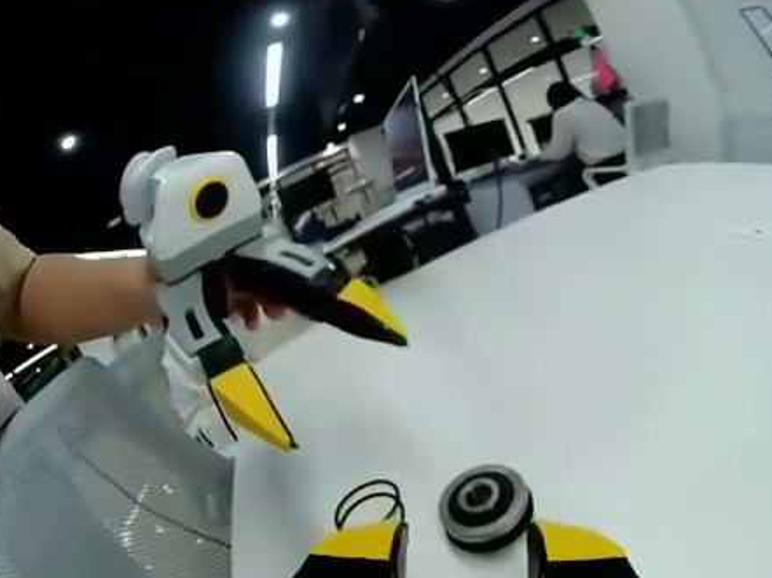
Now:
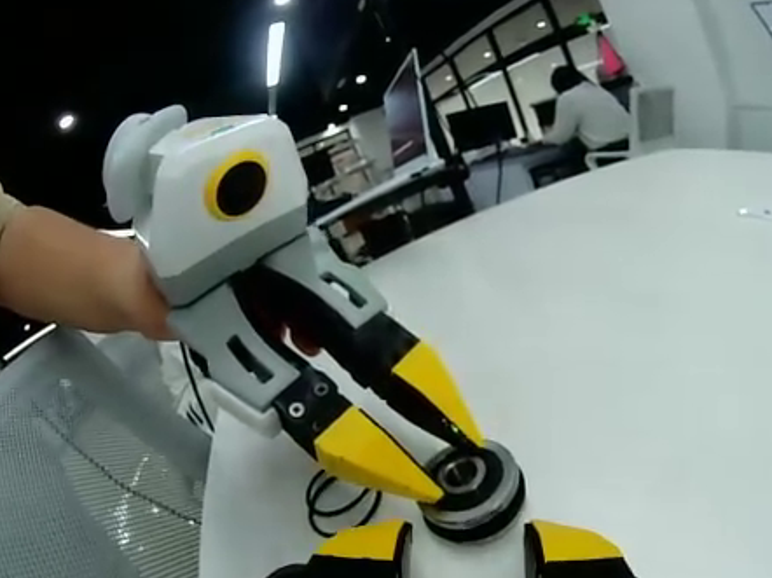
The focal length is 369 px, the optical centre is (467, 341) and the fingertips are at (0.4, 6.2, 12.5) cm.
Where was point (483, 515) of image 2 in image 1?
[496, 530]
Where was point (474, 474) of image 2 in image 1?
[489, 495]
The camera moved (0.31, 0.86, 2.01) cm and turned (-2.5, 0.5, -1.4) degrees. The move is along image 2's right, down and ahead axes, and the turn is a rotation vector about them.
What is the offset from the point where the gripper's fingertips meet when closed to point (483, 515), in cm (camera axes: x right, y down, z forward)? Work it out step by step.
Match in image 1: (496, 530)
Lens distortion: too large to triangulate
Depth by eye: about 12.0 cm
Right of the camera: about 0.6 cm
Down from the camera: about 6.1 cm
From the fingertips = (right, down, depth) - fingertips = (0.6, 6.1, 12.0) - (0.4, 6.2, 12.5) = (0.2, -0.1, -0.5) cm
If I closed now, would that point be between the fingertips? yes
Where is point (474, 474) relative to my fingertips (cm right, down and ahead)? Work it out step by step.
Match in image 1: (489, 495)
Lens distortion: small
Corrected for the turn = (489, 495) rotated by (2.5, -0.5, 1.4) degrees = (482, 477)
Shift in x = 482 - 474 = 8 px, too small to triangulate
Depth by eye: about 13.3 cm
Right of the camera: about 0.3 cm
Down from the camera: about 5.0 cm
From the fingertips = (right, down, depth) - fingertips = (0.3, 5.0, 13.3) - (0.4, 6.2, 12.5) = (-0.1, -1.2, 0.8) cm
If I closed now, would that point be between the fingertips? maybe
